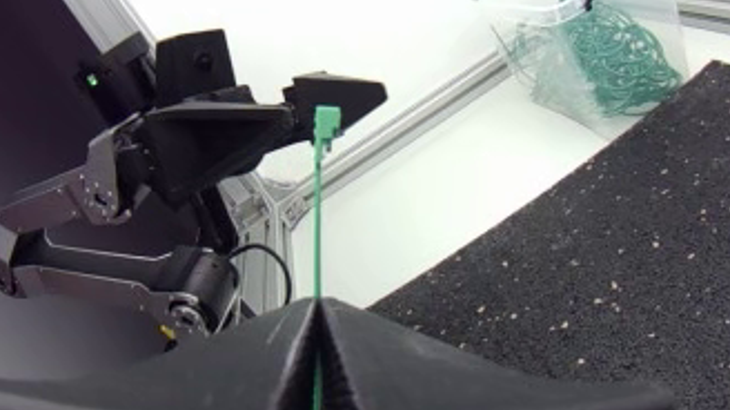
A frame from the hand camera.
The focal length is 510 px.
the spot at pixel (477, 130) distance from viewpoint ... 73.0 centimetres
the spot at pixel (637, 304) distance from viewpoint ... 33.3 centimetres
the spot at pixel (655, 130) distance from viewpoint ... 46.5 centimetres
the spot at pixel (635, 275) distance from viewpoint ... 35.5 centimetres
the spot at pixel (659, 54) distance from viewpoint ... 47.8 centimetres
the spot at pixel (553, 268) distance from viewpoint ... 41.7 centimetres
